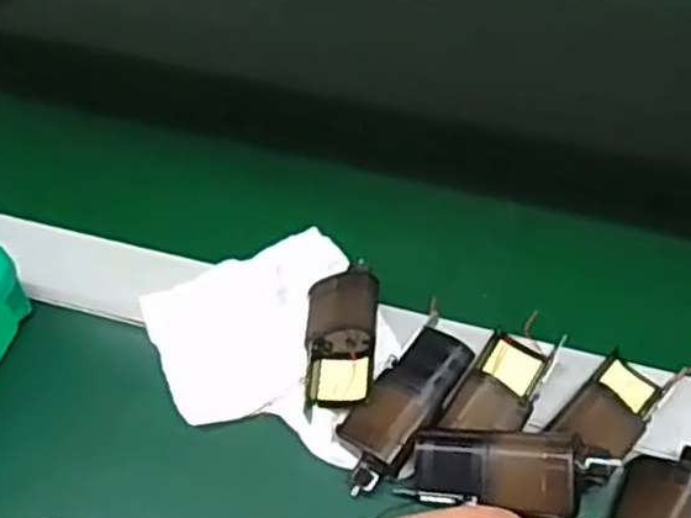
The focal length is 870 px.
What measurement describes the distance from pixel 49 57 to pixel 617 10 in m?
0.628

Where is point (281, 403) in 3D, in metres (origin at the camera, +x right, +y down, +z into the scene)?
(-0.032, 0.073, 0.432)

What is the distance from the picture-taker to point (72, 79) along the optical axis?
40.83 inches

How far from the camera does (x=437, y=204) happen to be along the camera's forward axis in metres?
1.098

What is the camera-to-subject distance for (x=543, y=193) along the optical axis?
898mm

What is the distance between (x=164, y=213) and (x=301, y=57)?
0.285 meters

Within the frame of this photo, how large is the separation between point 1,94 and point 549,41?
603mm

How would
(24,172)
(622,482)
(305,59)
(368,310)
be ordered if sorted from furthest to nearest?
(305,59)
(24,172)
(368,310)
(622,482)

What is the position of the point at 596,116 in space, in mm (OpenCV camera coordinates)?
(252, -143, 872)

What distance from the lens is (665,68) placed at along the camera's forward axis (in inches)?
32.99

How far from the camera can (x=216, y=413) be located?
450 millimetres

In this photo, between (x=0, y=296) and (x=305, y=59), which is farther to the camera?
(x=305, y=59)

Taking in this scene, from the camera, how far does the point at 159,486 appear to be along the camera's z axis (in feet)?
1.419

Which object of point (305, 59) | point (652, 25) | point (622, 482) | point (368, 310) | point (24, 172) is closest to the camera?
point (622, 482)

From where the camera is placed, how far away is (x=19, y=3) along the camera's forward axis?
140.7 centimetres

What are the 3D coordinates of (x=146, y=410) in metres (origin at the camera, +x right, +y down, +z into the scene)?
(-0.105, 0.080, 0.456)

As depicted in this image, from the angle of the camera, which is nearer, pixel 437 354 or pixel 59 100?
pixel 437 354

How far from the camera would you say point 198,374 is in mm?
461

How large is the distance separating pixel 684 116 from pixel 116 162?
2.216 ft

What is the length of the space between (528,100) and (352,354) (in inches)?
21.03

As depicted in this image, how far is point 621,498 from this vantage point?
1.355 feet

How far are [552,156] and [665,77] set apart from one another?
5.15 inches

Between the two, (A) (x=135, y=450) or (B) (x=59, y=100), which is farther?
(B) (x=59, y=100)
